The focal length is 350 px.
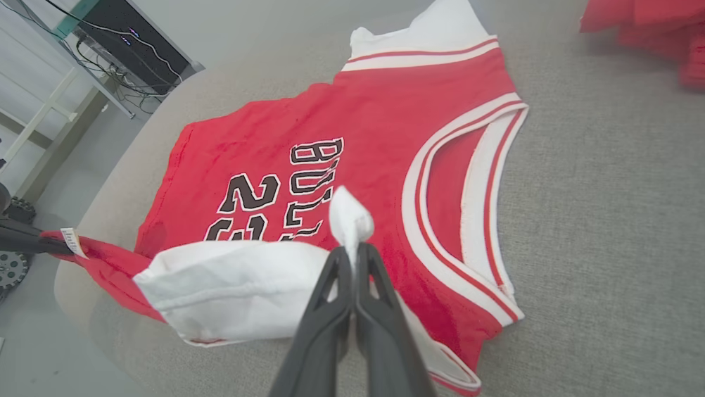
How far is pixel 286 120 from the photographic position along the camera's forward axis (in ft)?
1.21

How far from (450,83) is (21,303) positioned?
71.59 inches

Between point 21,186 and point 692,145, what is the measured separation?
2.52 metres

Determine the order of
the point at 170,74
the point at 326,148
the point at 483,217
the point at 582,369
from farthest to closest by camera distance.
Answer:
the point at 170,74 > the point at 326,148 > the point at 483,217 > the point at 582,369

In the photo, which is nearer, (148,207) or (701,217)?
(701,217)

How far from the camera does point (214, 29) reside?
2.953 ft

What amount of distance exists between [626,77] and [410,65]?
0.16m

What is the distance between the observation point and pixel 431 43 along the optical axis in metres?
0.32

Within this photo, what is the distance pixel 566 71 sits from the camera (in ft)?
0.85

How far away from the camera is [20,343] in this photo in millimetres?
1160

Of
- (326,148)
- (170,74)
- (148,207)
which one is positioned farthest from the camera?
(170,74)

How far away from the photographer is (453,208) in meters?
0.24

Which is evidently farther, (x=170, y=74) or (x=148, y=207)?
(x=170, y=74)

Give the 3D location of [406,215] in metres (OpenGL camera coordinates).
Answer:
(0.037, -0.012, -0.239)

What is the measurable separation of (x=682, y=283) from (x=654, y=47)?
5.93 inches

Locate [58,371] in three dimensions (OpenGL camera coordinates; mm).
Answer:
(-887, -519, -973)

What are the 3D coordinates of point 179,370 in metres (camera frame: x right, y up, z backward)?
(-0.161, -0.160, -0.309)

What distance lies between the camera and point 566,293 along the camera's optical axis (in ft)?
0.61

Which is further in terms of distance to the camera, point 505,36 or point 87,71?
point 87,71

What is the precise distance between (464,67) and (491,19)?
70 millimetres

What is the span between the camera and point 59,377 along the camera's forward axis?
958 mm

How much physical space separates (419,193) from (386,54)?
15.6 centimetres

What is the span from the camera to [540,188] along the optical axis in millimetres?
226
